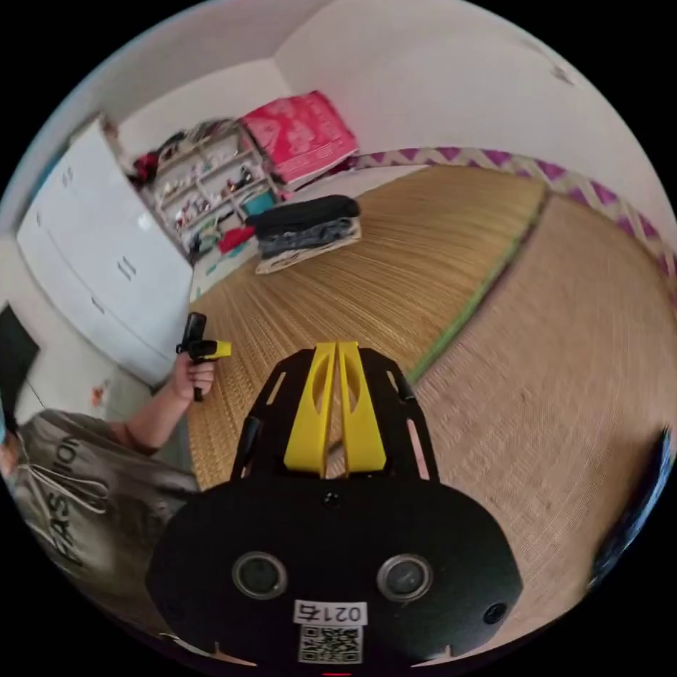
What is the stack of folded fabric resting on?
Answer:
The folded fabric is on the woven straw mat.
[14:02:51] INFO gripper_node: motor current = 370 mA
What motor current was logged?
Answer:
370 mA
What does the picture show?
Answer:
A fisheye view of a room with a black and yellow gripper over woven matting, a person holding a similar device, folded fabric, a shelf of small items and a white cabinet.
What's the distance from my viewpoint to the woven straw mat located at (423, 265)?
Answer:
Somewhere near 56.5 centimetres.
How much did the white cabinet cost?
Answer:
I can't tell the cabinet's price from a photo.
